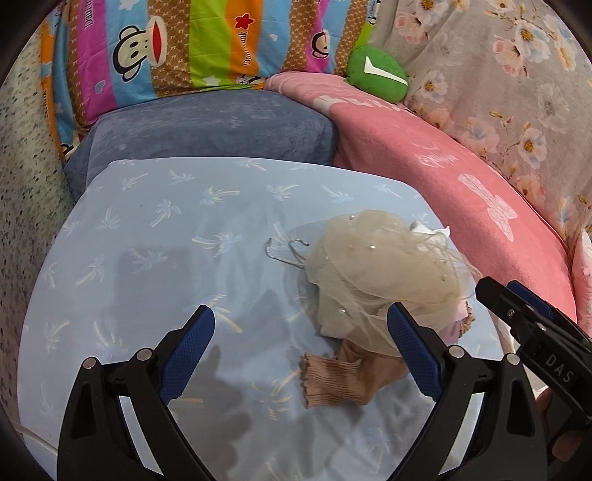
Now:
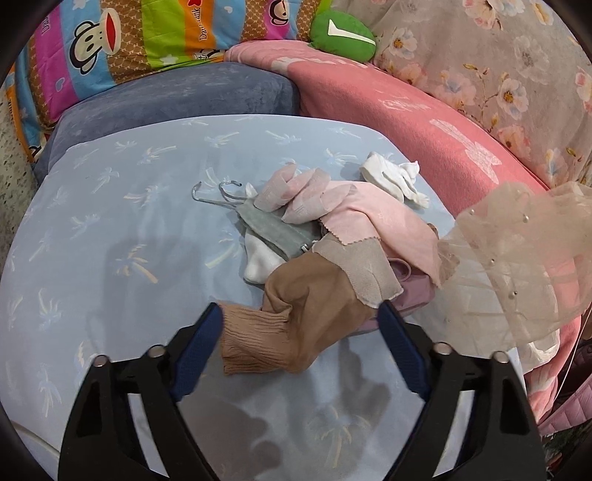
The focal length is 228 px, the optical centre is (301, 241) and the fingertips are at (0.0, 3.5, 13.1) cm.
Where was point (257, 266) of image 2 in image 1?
[334, 323]
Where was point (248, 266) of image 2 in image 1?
[326, 323]
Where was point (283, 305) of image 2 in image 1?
[356, 356]
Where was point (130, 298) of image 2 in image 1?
[215, 345]
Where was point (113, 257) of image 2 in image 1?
[190, 303]
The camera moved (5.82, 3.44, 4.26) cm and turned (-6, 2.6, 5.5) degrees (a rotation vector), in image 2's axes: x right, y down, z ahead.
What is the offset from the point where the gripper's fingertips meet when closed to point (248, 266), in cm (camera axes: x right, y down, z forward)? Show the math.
Same point in image 1: (326, 323)
Lens distortion: small
Corrected for the turn = (326, 323) rotated by (6, -2.6, -5.5) degrees = (321, 294)
Disparity in x = 321 − 248 = 73 px
Pixels from centre = 321 − 301 = 20 px
Depth = (focal length × move right − pixels from centre × move ahead) ÷ disparity = (228 × 5.82 − 20 × 4.26) ÷ 73 = (1326.96 − 85.2) ÷ 73 = 1241.76 ÷ 73 = 17.0 cm
Right of the camera = (x − centre x) × depth ÷ focal length = (248 − 301) × 17.0 ÷ 228 = -4.0 cm
Down from the camera = (y − centre y) × depth ÷ focal length = (266 − 241) × 17.0 ÷ 228 = 1.9 cm
From the fingertips = (right, down, depth) − fingertips = (-4.0, 1.9, 17.0) − (0.0, 3.5, 13.1) = (-4.0, -1.6, 3.9) cm
Would closing now pinch that exact spot? no
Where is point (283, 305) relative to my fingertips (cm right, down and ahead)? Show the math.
Same point in image 1: (356, 356)
Lens distortion: too large to triangulate
Estimated depth ≈ 13.8 cm
Right of the camera = (x − centre x) × depth ÷ focal length = (283 − 301) × 13.8 ÷ 228 = -1.1 cm
Down from the camera = (y − centre y) × depth ÷ focal length = (305 − 241) × 13.8 ÷ 228 = 3.9 cm
From the fingertips = (right, down, depth) − fingertips = (-1.1, 3.9, 13.8) − (0.0, 3.5, 13.1) = (-1.1, 0.4, 0.7) cm
Would closing now pinch that exact spot? maybe
